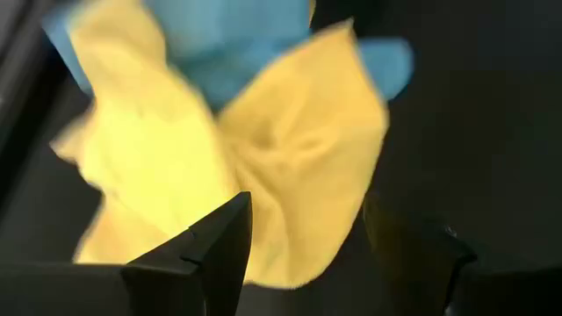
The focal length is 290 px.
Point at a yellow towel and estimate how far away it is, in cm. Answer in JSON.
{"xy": [287, 147], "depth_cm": 21.2}
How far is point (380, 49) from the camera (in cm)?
23.6
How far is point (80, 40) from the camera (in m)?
0.174
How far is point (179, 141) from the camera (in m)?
0.189
